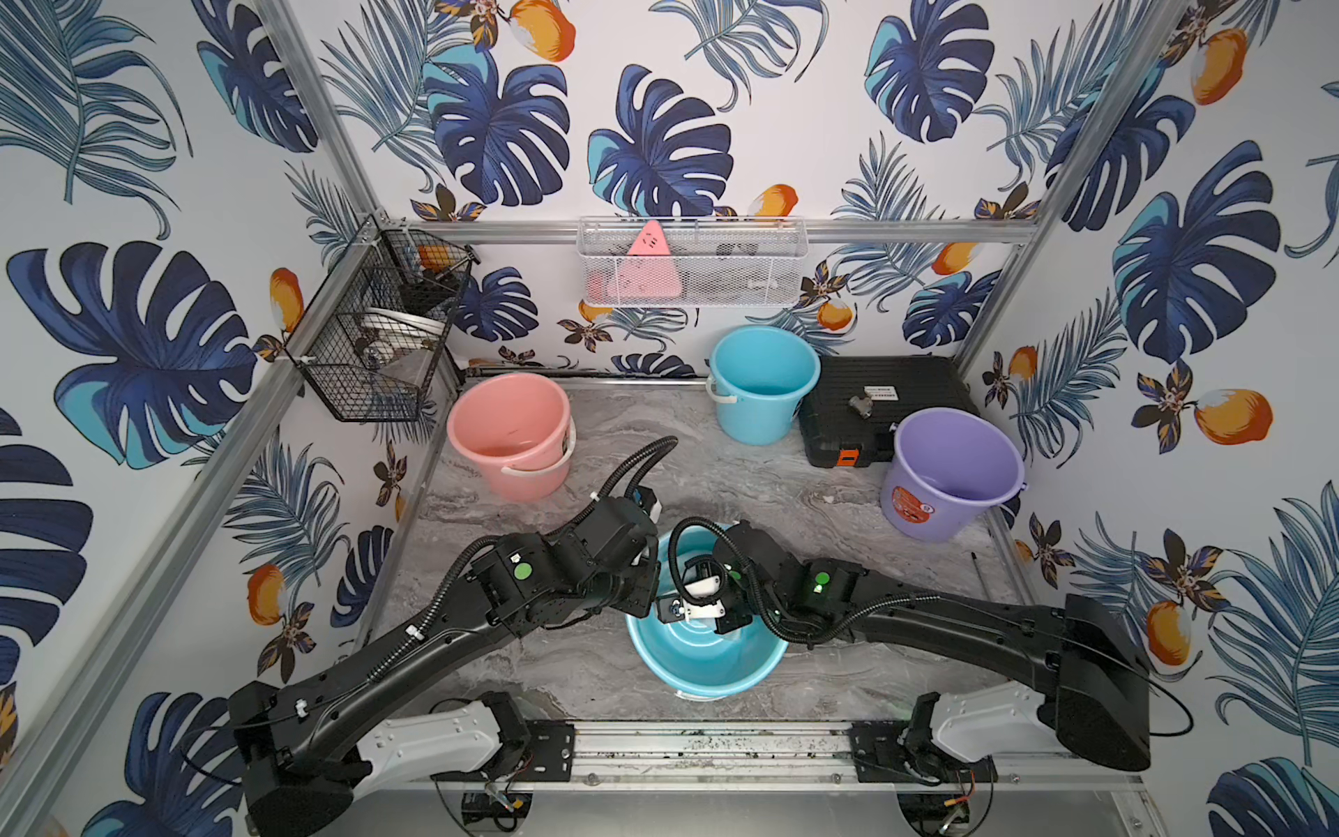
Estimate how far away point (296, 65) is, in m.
0.743
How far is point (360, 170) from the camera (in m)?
0.867
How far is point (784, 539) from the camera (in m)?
0.990
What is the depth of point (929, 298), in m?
1.079
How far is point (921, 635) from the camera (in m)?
0.498
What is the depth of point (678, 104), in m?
0.795
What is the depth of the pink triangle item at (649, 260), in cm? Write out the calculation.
Endpoints: (649, 221), (649, 299)
Actual size: about 13.3 cm
Apparent size = 299 - 221 = 78 px
Focal length: about 520 px
Depth = focal length * actual size / apparent size = 520 * 13.3 / 78 = 88.7 cm
